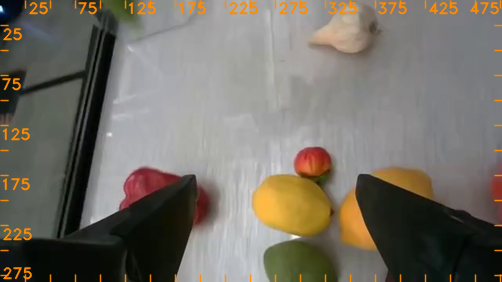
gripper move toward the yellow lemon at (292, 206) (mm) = 20 to the right; 60 down; 75 forward
